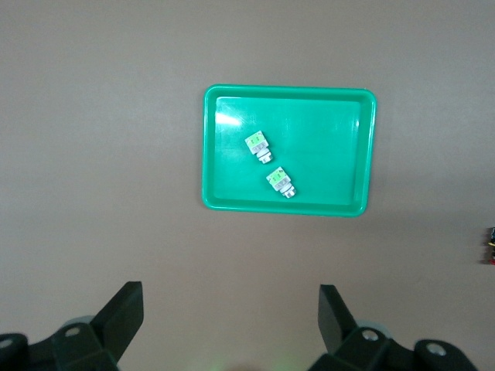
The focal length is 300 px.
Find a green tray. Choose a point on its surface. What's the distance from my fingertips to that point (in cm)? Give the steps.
Where the fingertips would meet: pixel (231, 302), depth: about 16.4 cm
Green tray: pixel (332, 154), depth: about 61.8 cm
Forward = object depth - fingertip depth = 61.8 - 16.4 = 45.4 cm
Right of the fingertips: about 18.0 cm
Down from the fingertips: about -13.4 cm
Total distance = sqrt(forward^2 + right^2 + down^2) = sqrt(45.4^2 + 18.0^2 + (-13.4)^2) = 50.6 cm
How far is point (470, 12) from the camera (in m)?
0.561
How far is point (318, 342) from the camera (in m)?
0.687
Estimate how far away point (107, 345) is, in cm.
11.4
